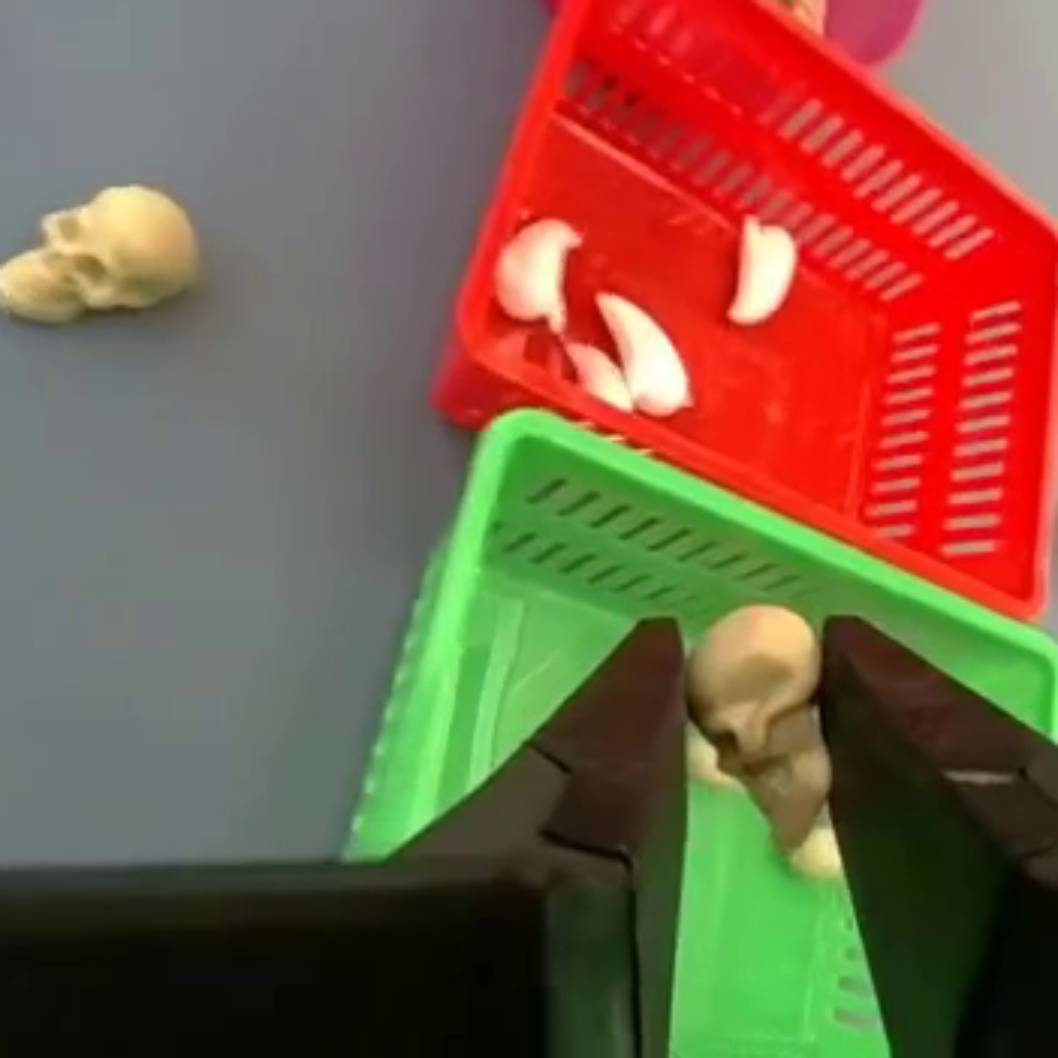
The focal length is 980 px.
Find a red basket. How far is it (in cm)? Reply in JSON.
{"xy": [872, 420], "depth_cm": 28.3}
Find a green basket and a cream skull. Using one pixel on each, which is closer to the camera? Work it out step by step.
Green basket: at (595, 541), depth ≈ 19.6 cm
Cream skull: at (113, 260), depth ≈ 16.9 cm
Compare the depths: 16.9 < 19.6
Closer: cream skull
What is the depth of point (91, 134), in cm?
18.7
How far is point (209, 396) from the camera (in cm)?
19.0
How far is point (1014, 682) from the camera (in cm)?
23.5
